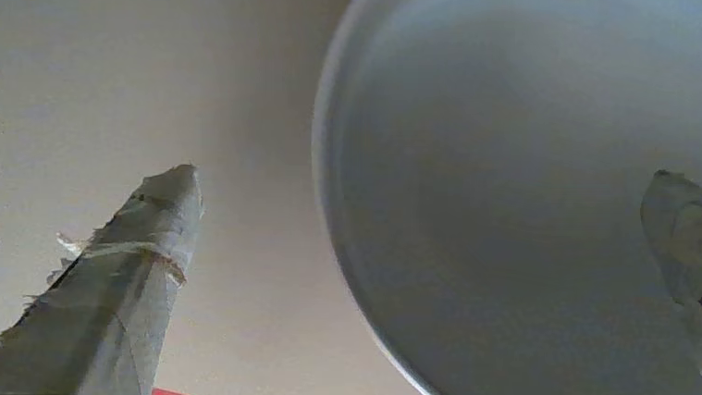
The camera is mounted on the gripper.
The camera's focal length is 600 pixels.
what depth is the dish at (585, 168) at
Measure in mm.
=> 158
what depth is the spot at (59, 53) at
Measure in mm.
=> 158
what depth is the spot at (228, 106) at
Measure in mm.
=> 162
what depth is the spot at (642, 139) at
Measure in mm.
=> 152
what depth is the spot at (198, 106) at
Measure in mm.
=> 161
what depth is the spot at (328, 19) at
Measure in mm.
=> 170
